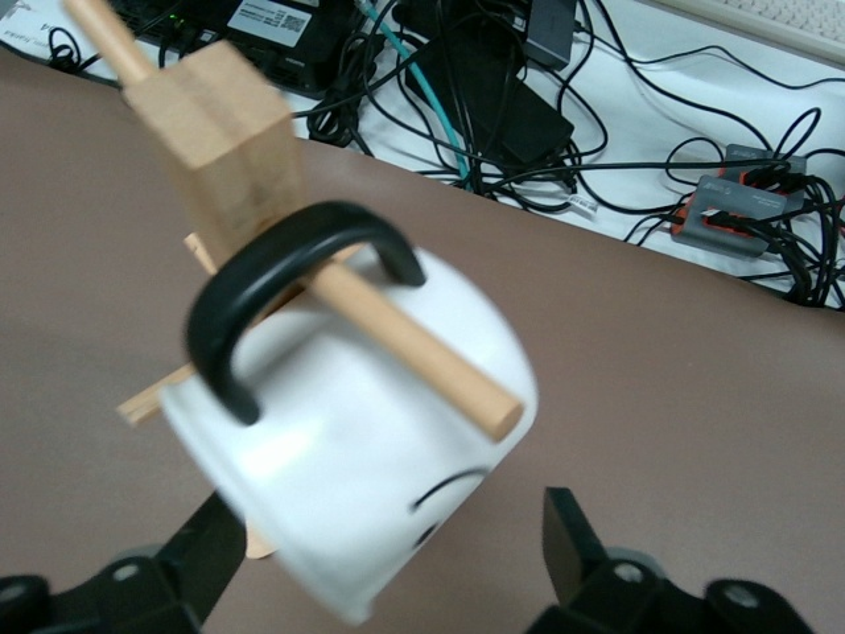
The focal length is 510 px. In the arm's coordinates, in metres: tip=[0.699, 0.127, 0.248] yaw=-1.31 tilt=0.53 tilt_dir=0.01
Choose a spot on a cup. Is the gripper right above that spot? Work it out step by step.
Cup: at (371, 489)
Spot straight below the gripper: (394, 516)
Gap right in the image ≈ -0.009 m
Gap up in the image ≈ 0.004 m
Image right, in the arm's axes = (cos(yaw), sin(yaw)) = (cos(-1.31), sin(-1.31)) = (0.258, -0.966)
Image up, in the arm's axes = (-sin(yaw), cos(yaw)) = (0.966, 0.258)
Move = gap right × image right + gap up × image up = -0.009 × (0.258, -0.966) + 0.004 × (0.966, 0.258) = (0.002, 0.010) m
Goal = tip + move = (0.699, 0.127) + (0.002, 0.010) = (0.701, 0.137) m
Length of the move = √(0.002² + 0.010²) = 0.010 m
Lined up (within 0.02 m)? 0.010 < 0.02, so yes
